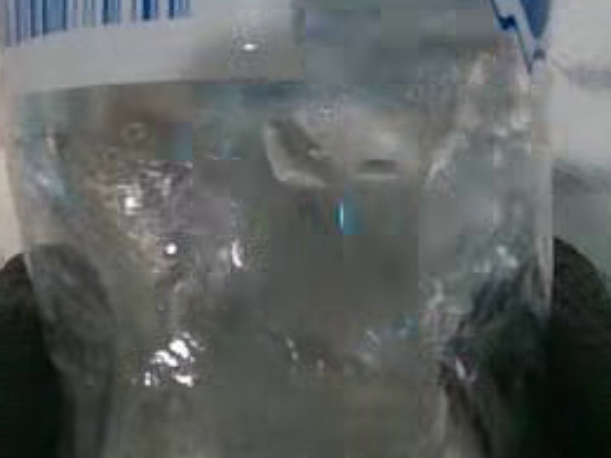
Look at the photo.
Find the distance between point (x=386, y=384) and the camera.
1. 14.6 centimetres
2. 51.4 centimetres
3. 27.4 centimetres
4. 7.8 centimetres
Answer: 4
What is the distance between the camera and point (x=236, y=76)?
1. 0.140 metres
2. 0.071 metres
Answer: 2
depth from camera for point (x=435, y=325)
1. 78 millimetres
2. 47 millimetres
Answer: 1
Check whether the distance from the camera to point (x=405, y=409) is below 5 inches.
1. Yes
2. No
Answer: 1
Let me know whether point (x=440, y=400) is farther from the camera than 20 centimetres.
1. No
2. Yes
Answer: 1
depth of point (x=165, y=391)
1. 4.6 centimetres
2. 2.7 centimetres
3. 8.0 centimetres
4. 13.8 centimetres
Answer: 3
